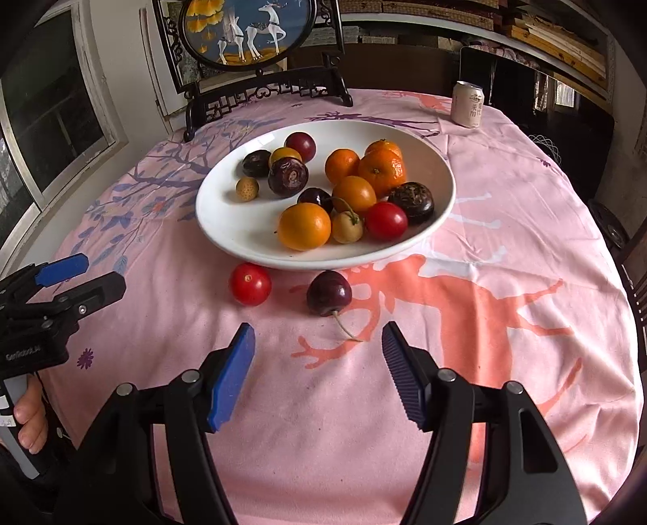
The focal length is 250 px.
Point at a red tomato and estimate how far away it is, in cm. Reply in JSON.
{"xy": [250, 285], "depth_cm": 15.7}
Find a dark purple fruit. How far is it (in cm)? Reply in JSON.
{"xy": [288, 174], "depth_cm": 22.0}
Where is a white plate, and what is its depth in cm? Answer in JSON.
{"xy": [241, 228], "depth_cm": 21.9}
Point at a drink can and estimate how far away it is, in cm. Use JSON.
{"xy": [468, 99], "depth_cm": 32.5}
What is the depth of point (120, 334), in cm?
16.4
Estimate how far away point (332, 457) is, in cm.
10.7
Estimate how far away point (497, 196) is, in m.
0.225
